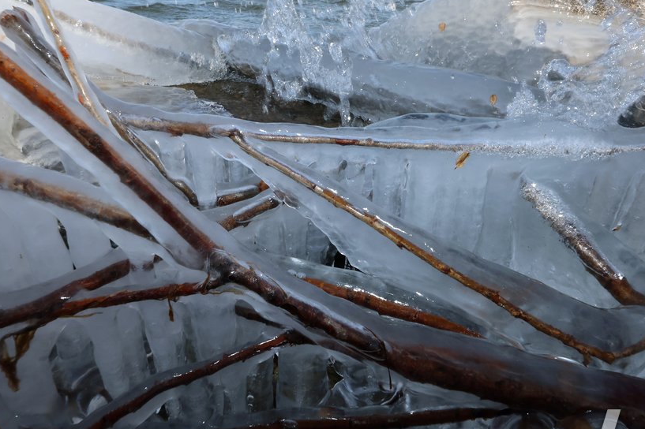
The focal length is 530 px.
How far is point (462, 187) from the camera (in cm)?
50.2
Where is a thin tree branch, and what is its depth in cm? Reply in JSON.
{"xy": [117, 413], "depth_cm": 31.3}
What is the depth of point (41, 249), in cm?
33.3
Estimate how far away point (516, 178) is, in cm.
48.6
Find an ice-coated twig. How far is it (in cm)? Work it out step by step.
Location: (451, 270)
Endpoints: (229, 133), (636, 352)
Size in the image = √((636 - 229)² + (352 - 133)²) = 462 px
Physical size ≈ 31.2 cm
Depth = focal length · physical size / size in the image = 530 · 31.2 / 462 = 35.8 cm
